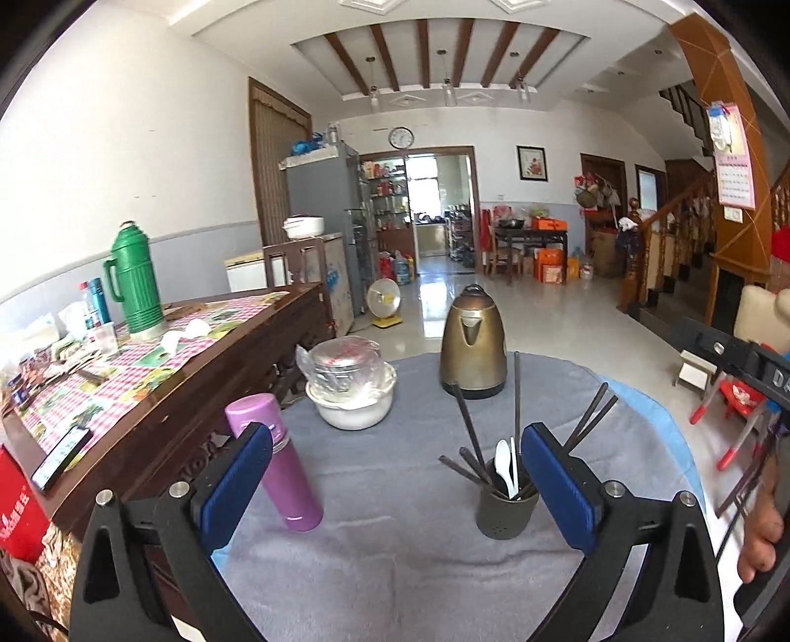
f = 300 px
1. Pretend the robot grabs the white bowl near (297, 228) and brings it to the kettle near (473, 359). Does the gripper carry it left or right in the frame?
right
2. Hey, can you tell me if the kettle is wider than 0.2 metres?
No
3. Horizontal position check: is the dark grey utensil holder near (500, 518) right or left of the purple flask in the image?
right
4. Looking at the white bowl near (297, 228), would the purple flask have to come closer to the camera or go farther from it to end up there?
farther
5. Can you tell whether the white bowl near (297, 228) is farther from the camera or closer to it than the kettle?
farther
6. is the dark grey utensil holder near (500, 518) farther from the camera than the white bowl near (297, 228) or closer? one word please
closer
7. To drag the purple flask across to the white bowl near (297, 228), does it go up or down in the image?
up
